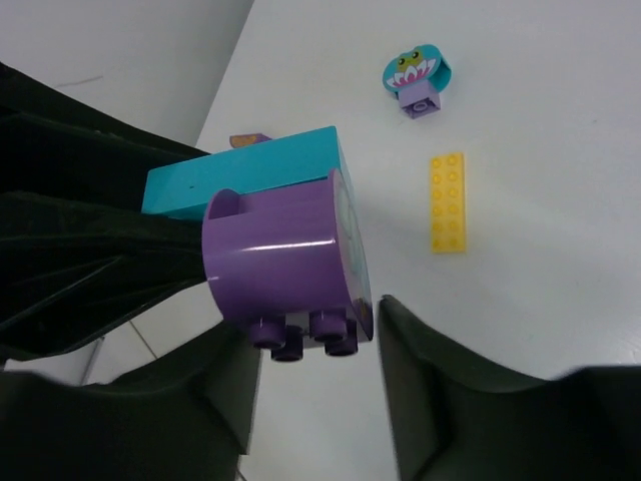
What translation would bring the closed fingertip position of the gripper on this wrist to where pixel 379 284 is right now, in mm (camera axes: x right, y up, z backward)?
(58, -19, -264)

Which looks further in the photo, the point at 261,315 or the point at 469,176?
the point at 469,176

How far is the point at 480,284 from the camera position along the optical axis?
35.2 centimetres

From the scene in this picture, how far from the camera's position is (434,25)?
41.9 cm

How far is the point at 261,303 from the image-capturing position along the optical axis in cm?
9.4

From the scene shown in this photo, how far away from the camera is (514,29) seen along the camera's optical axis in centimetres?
36.7

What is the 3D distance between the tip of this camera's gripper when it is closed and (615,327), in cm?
26.2

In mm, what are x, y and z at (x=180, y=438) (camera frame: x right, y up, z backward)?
(-22, -30, -61)

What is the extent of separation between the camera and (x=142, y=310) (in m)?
0.139

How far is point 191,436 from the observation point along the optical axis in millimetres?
66

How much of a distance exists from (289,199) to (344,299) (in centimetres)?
3.2

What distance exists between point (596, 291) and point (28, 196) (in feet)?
1.154

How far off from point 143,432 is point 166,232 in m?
0.075

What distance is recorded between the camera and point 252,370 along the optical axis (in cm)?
12.3

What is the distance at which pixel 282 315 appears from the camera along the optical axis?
0.098 meters

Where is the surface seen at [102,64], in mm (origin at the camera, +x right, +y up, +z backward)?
(-333, 267, -582)

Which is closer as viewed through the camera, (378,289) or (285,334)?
(285,334)

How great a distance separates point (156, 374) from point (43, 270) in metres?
0.066

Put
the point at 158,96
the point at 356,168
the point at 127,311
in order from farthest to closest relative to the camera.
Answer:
the point at 158,96 > the point at 356,168 > the point at 127,311

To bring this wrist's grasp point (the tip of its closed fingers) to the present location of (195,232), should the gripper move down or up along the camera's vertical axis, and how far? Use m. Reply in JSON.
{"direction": "up", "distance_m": 0.026}

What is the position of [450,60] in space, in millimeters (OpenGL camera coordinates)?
(128, 188, -402)

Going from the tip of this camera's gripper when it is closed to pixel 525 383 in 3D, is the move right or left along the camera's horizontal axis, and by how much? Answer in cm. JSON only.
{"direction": "right", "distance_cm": 3.6}

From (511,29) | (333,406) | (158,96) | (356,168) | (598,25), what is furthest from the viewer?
(158,96)

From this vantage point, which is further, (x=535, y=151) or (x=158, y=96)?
(x=158, y=96)

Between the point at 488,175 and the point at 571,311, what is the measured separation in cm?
13.5

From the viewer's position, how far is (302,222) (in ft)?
0.296

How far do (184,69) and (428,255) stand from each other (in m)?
0.536
